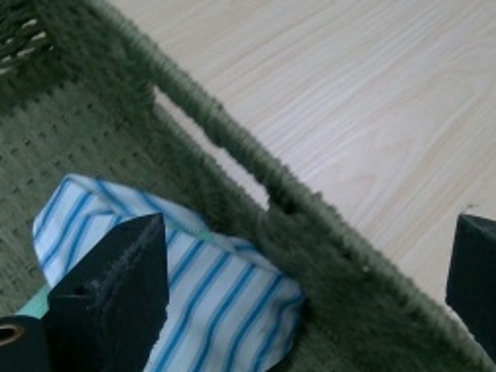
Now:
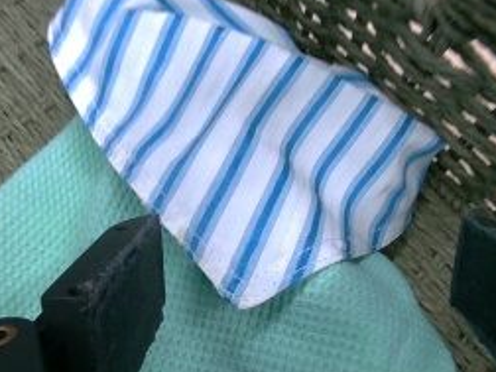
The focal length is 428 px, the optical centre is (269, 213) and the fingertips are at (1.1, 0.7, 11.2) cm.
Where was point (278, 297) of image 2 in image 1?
out of view
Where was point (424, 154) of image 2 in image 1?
[292, 302]
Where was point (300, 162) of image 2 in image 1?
[198, 315]
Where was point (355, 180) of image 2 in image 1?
[240, 324]
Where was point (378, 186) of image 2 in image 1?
[258, 327]
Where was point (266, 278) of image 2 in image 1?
out of view
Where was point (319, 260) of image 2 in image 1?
out of view
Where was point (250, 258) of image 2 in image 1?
out of view
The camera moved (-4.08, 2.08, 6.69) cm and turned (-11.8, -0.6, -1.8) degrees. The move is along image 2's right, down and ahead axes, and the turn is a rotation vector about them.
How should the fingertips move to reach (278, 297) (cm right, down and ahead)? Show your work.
Same point in image 1: out of view, so can't triangulate
Estimated depth ≈ 12.5 cm
Right of the camera = (x - centre x) * depth / focal length = (278 - 269) * 12.5 / 428 = 0.3 cm
Down from the camera = (y - centre y) * depth / focal length = (297 - 213) * 12.5 / 428 = 2.5 cm
Offset = (right, down, depth) - fingertips = (0.3, 2.5, 12.5) - (1.1, 0.7, 11.2) = (-0.8, 1.8, 1.3) cm
Between the fingers? no
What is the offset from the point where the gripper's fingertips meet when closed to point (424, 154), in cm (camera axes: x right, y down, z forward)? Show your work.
Same point in image 1: (292, 302)
Lens distortion: small
Without the rotation = (292, 302) rotated by (11.8, 0.6, 1.8) degrees = (295, 213)
Parallax in x = 295 - 424 = -129 px
Pixels from centre = 295 - 269 = 26 px
Depth = (focal length * move right - pixels from centre * move ahead) / parallax = (428 * (-4.08) - 26 * 6.69) / (-129) = (-1746.24 - 173.94) / (-129) = -1920.18 / (-129) = 14.9 cm
Right of the camera = (x - centre x) * depth / focal length = (424 - 269) * 14.9 / 428 = 5.4 cm
Down from the camera = (y - centre y) * depth / focal length = (154 - 213) * 14.9 / 428 = -2.1 cm
Offset = (right, down, depth) - fingertips = (5.4, -2.1, 14.9) - (1.1, 0.7, 11.2) = (4.3, -2.8, 3.7) cm
Between the fingers? no
